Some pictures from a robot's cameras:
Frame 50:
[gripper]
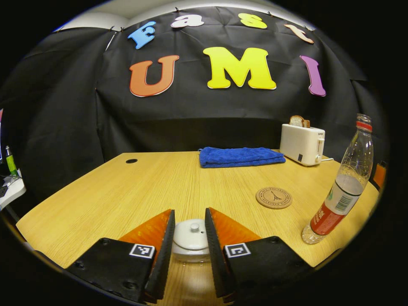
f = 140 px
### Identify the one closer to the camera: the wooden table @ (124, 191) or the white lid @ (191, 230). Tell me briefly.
The closer one is the white lid.

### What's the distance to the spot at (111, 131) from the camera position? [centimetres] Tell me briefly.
Looks like 70.5 centimetres.

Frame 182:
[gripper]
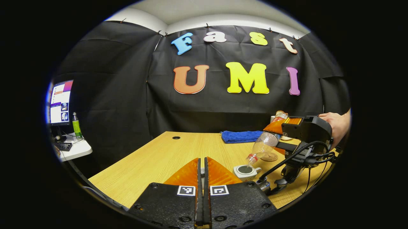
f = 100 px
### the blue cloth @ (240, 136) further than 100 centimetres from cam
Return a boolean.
false

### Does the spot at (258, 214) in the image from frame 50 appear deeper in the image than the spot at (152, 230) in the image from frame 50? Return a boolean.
true

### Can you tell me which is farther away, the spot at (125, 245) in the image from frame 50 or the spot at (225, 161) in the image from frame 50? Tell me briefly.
That's the spot at (225, 161) in the image from frame 50.

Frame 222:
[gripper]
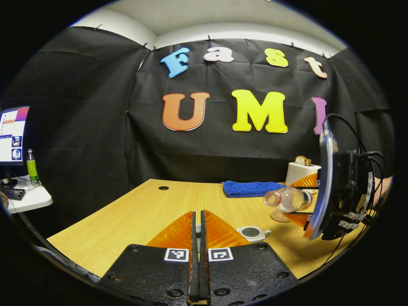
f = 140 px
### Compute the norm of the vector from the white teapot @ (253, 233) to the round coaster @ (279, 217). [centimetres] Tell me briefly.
About 21.8 centimetres, straight-line.

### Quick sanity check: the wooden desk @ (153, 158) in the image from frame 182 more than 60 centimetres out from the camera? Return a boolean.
false

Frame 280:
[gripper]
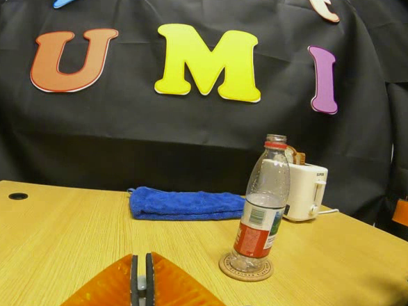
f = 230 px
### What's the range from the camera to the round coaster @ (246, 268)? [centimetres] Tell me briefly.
Roughly 28.5 centimetres.

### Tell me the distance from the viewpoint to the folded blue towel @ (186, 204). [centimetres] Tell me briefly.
Its depth is about 52.2 centimetres.

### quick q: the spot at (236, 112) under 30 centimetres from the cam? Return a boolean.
false

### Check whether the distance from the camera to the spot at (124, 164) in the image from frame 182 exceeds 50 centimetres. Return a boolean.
false

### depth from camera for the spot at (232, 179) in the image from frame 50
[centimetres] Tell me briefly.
Its depth is about 38.0 centimetres.

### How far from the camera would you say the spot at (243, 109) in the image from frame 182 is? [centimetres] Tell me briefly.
Depth: 73.7 centimetres.

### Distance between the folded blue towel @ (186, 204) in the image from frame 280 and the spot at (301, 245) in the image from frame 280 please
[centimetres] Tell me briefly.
29.3 centimetres or so.

